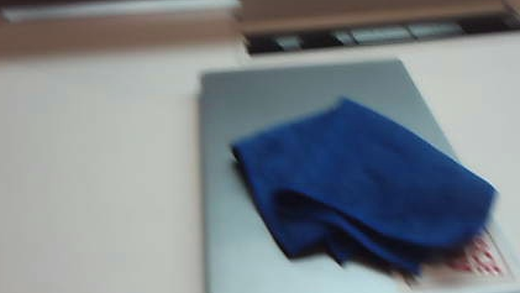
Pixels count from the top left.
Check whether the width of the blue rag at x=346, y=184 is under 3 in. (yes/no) No
